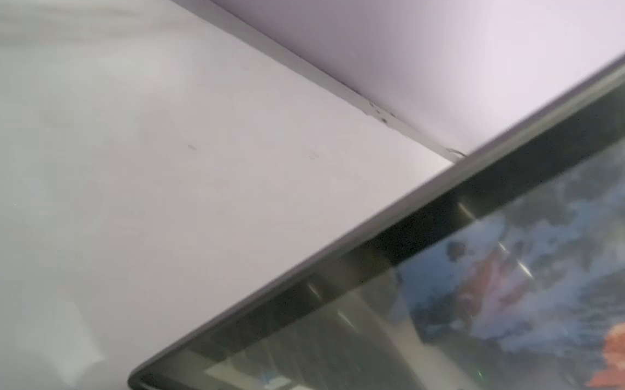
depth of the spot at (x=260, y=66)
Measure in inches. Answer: Its depth is about 7.1 in.
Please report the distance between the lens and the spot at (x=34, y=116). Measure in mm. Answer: I'd say 98 mm.
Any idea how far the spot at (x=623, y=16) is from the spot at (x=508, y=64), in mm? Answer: Estimated: 62 mm.
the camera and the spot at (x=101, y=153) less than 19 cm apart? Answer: Yes
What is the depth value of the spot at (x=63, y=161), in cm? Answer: Maybe 10.2 cm.
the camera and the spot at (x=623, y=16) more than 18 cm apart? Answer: Yes
